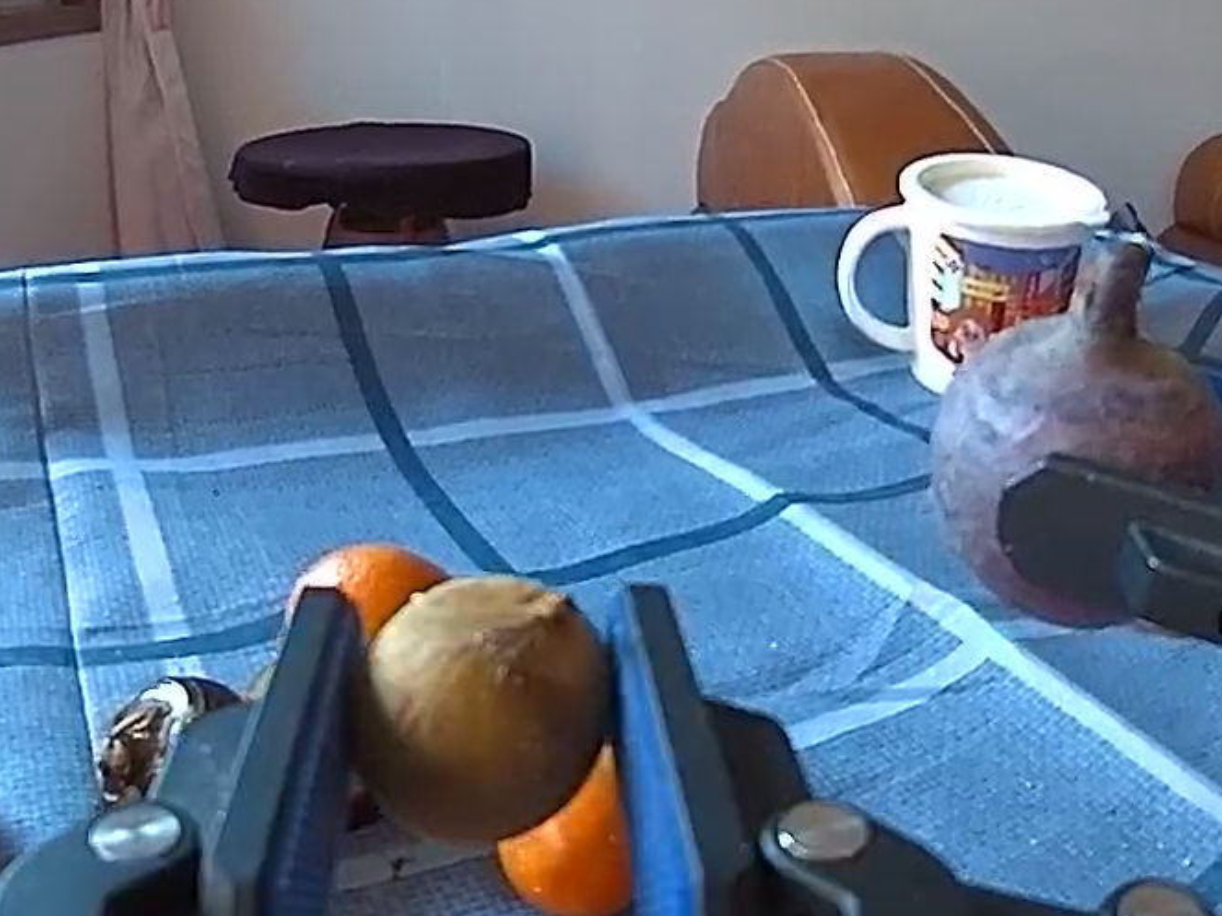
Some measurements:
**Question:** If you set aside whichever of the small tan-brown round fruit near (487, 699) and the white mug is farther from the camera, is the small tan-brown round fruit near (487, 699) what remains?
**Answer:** yes

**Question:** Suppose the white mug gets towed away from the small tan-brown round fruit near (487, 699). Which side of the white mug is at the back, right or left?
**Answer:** left

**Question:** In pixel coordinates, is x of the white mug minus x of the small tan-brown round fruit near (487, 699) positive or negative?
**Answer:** positive

